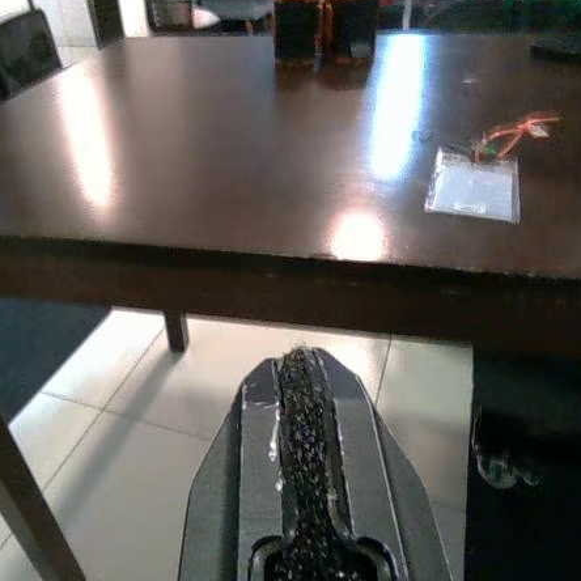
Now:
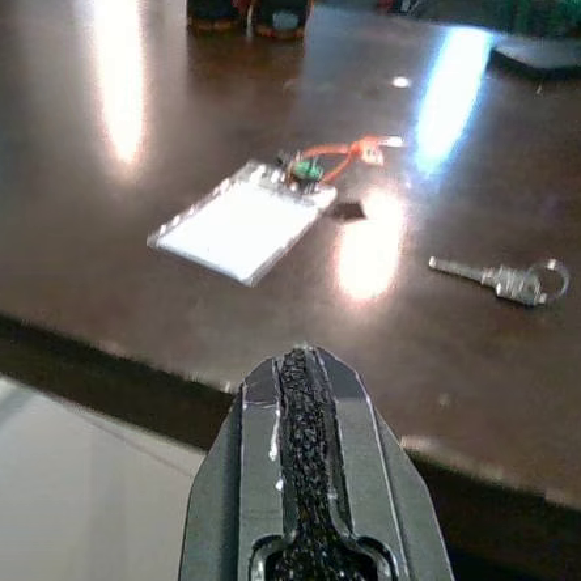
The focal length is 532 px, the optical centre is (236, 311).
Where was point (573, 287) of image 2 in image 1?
out of view
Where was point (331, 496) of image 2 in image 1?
on the gripper
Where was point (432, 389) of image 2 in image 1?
out of view
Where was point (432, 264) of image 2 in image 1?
out of view
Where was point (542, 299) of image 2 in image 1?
out of view
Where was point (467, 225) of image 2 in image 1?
out of view
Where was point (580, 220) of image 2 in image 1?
out of view
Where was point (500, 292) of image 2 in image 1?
out of view
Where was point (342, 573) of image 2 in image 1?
on the gripper
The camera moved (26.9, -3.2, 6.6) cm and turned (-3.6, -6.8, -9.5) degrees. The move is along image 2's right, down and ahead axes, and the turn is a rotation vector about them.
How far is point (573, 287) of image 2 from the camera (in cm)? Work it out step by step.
In image 1: out of view, so can't triangulate
Depth by eye ≈ 25.8 cm
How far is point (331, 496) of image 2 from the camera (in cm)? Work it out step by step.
In image 1: it moves with the camera, so can't triangulate
Depth by eye ≈ 7.0 cm
